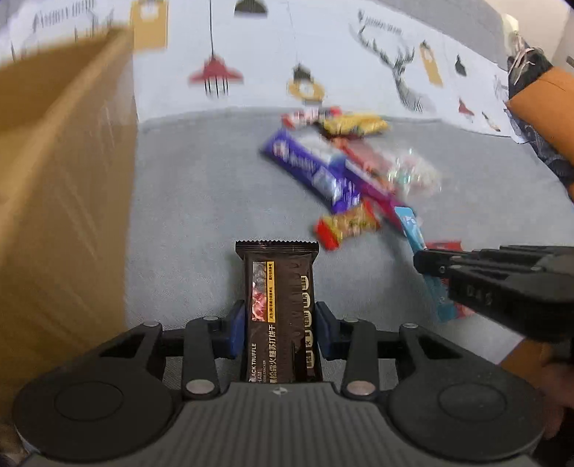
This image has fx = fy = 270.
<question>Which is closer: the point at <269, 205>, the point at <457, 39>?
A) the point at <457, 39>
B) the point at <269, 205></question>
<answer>B</answer>
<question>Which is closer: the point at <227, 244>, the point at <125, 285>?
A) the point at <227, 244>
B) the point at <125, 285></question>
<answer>B</answer>
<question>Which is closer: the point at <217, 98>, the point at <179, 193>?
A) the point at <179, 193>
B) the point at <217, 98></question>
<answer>A</answer>
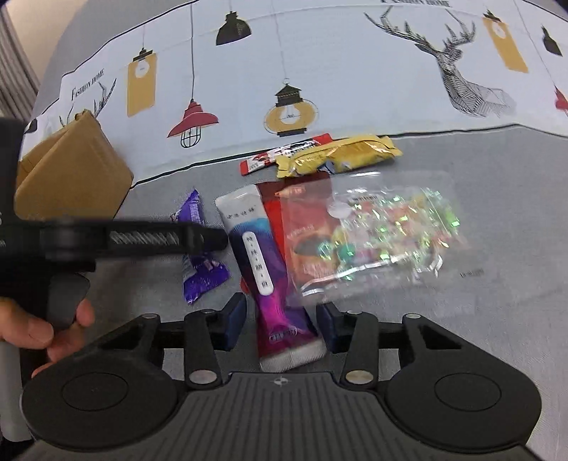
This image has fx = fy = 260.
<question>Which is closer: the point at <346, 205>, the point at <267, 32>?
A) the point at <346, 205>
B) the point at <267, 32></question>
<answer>A</answer>
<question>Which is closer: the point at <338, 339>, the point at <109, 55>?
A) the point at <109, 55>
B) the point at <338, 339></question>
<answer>B</answer>
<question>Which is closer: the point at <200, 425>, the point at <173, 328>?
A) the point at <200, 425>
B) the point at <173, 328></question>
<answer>A</answer>
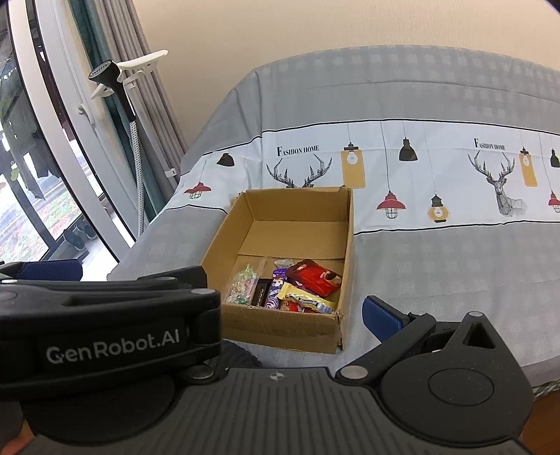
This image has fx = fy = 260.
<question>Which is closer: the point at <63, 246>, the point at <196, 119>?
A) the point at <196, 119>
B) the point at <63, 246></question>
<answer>A</answer>
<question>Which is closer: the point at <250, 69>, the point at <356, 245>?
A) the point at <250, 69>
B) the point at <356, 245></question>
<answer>B</answer>
